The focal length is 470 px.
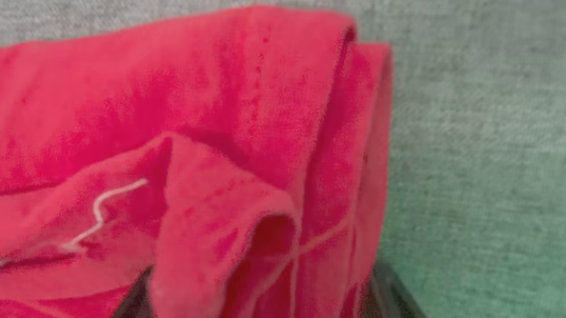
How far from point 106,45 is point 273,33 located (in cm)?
3.5

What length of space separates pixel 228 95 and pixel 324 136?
0.062ft

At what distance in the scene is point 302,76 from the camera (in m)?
0.08

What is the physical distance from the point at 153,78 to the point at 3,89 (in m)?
0.04

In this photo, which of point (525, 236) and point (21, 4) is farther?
point (21, 4)

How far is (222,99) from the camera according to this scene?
3.35 inches

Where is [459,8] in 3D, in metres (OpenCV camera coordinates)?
(0.031, -0.027, 0.087)

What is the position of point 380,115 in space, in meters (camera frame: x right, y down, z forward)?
(0.017, -0.007, 0.085)

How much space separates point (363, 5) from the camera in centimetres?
9.1

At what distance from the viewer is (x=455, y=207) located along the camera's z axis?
8.7cm

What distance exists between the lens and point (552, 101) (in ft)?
0.27

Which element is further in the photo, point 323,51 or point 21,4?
point 21,4

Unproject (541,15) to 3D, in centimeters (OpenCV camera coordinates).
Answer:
(4.4, -2.4, 8.4)

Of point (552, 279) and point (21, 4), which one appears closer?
point (552, 279)

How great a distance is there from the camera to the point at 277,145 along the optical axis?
0.270 feet

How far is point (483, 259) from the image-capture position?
0.09 m

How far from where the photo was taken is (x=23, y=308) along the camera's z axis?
3.92 inches

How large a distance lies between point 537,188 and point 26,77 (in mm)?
102

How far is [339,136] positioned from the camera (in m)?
0.08

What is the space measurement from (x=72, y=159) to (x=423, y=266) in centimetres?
7.1

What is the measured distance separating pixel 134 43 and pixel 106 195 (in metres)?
0.03
